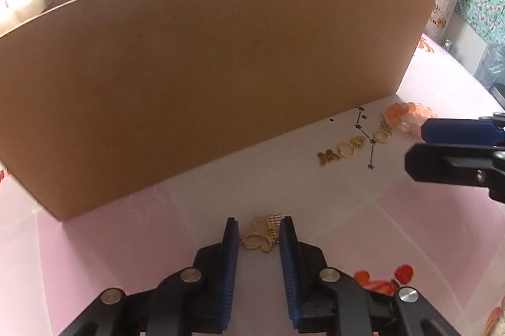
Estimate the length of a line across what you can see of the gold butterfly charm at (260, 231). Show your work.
Physical span: about 2.0 cm
Edge pixels: (255, 250), (265, 215)
Apparent span = sqrt((265 - 255)^2 + (250 - 215)^2) = 36 px
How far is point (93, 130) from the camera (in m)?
0.097
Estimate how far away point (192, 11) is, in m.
0.080
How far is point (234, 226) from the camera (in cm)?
12.2
